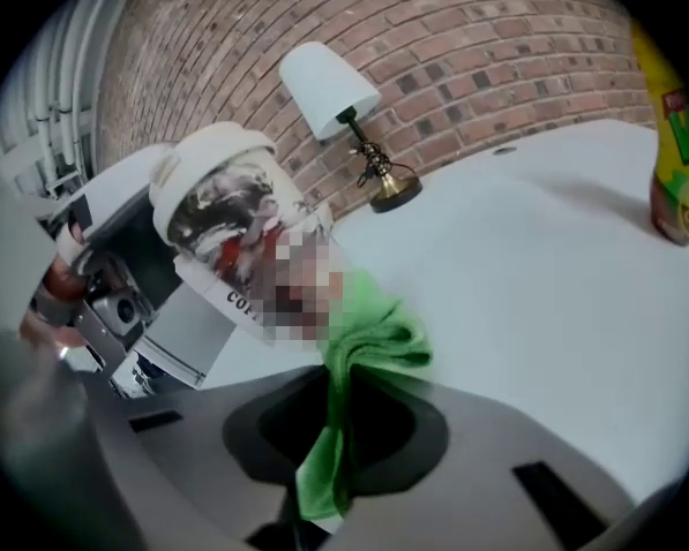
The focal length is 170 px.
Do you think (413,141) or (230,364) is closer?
(230,364)

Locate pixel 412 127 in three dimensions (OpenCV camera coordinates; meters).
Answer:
(0.173, -0.378, 0.349)

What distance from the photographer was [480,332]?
10.8cm

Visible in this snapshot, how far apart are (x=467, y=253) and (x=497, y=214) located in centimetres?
7.8

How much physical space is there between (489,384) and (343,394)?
96 millimetres

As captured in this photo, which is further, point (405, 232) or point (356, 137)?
point (356, 137)

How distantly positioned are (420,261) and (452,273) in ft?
0.15

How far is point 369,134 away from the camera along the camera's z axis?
15.14 inches

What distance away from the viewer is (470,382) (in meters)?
0.09

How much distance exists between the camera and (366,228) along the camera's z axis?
14.61 inches

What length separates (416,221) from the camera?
272 mm

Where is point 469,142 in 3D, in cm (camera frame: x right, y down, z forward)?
(32.4, -34.9, 33.1)

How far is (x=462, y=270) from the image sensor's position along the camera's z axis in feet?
0.51

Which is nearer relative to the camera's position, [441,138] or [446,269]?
[446,269]

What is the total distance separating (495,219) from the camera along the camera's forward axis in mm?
168

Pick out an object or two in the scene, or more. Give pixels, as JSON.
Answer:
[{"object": "green cloth", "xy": [372, 334]}, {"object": "paper coffee cup", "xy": [240, 239]}]

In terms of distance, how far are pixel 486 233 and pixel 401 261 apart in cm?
11.0

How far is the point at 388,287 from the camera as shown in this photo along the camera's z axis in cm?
20.5
